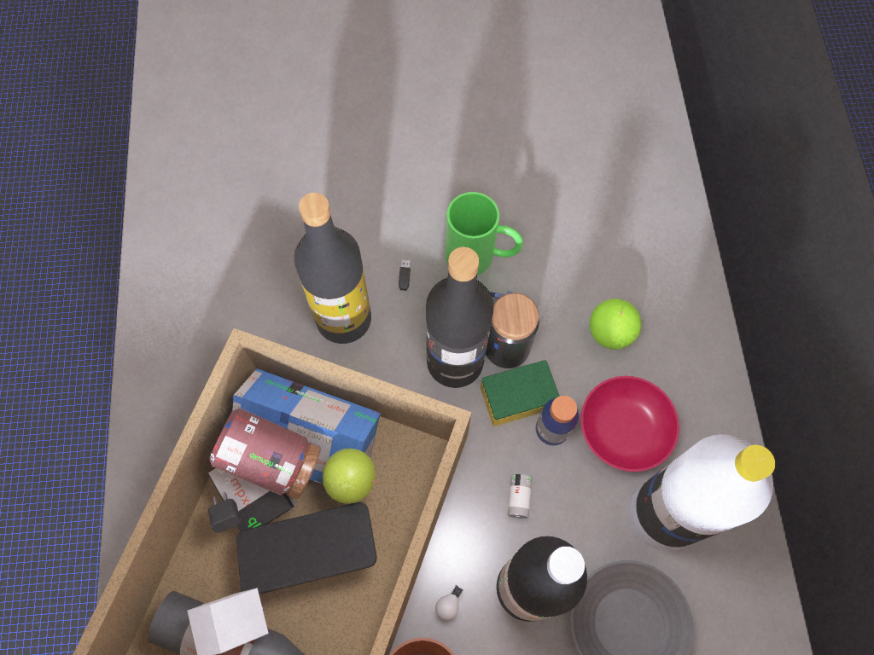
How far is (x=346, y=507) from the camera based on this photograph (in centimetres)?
93.2

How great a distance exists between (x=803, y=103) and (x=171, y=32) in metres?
0.940

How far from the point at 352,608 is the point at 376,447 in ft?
0.642

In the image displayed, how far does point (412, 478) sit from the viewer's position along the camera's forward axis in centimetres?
101.8

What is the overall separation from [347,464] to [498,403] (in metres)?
0.223

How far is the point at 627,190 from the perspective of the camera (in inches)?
46.32

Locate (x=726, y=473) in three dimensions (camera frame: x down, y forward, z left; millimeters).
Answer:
(134, 744, -266)

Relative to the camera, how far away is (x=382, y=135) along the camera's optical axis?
120.8 cm

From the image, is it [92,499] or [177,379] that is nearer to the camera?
[177,379]

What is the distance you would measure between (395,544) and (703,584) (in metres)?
0.375

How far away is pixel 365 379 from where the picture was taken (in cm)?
94.3

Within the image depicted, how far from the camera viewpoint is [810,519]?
3.732 ft

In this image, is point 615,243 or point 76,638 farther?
point 76,638

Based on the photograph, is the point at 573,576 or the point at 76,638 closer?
the point at 573,576

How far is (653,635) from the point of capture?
952 mm

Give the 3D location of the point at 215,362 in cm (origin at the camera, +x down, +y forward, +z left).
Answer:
(4.6, 107.6, 29.4)

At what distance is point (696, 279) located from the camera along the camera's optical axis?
44.30 inches

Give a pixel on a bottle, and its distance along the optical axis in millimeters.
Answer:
[458,322], 876 millimeters
